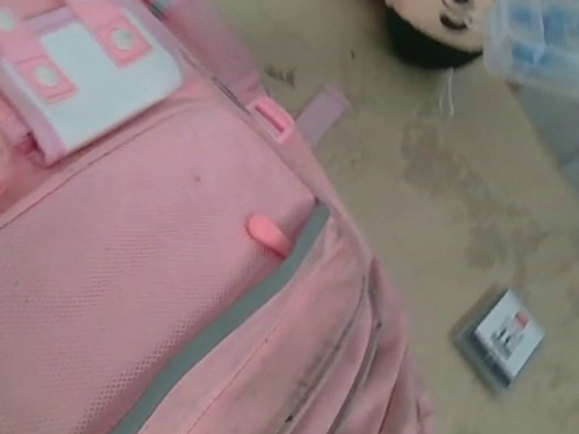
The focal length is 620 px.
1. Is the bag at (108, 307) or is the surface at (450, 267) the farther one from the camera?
surface at (450, 267)
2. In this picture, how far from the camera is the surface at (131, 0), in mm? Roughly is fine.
358
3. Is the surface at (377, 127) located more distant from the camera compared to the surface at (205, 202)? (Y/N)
Y.
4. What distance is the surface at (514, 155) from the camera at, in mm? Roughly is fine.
661
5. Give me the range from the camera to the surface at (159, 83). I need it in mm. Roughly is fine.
345
